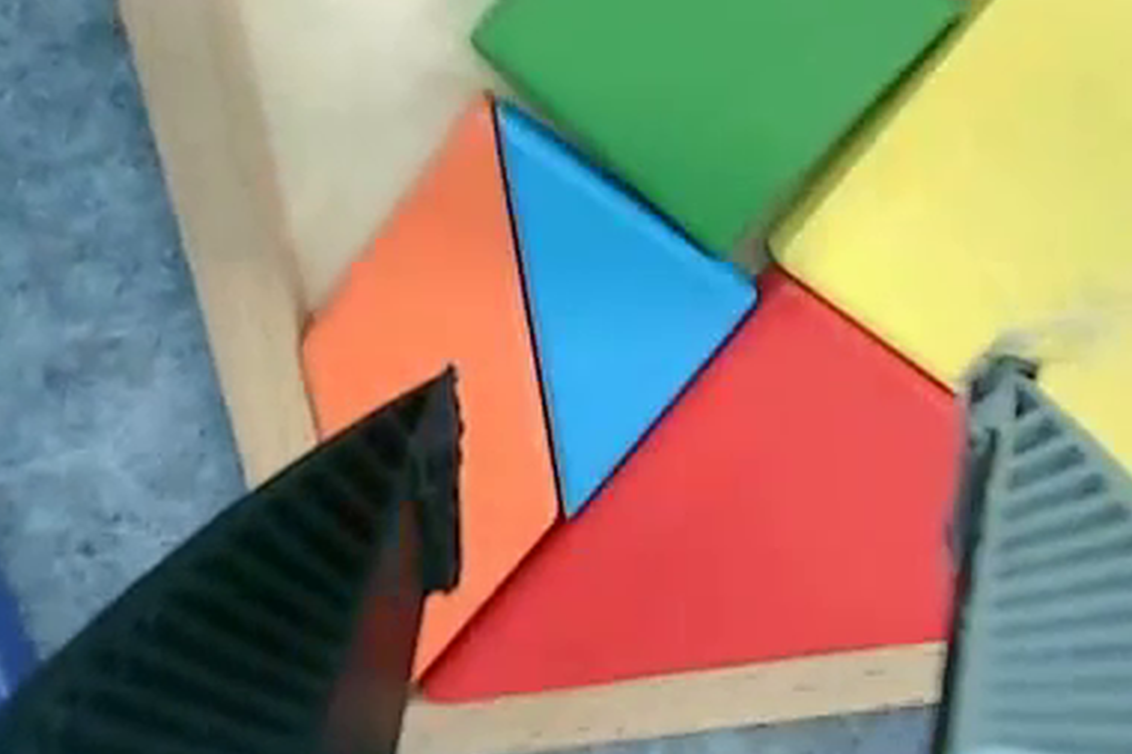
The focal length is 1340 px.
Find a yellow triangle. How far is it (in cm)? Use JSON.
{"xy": [1079, 156], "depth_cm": 13.7}
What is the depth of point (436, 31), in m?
0.141
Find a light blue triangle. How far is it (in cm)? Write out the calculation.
Location: (603, 290)
Edge pixels: (530, 311), (741, 274)
Apparent size = √((741 - 530)² + (311 - 274)²) = 214 px
Actual size ≈ 2.3 cm
Depth = focal length × actual size / apparent size = 1340 × 2.3 / 214 = 14.4 cm
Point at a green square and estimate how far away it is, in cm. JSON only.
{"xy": [716, 4], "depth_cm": 13.1}
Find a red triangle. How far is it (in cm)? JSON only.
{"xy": [767, 543], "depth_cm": 15.3}
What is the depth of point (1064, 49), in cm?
13.3
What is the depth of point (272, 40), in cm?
14.1
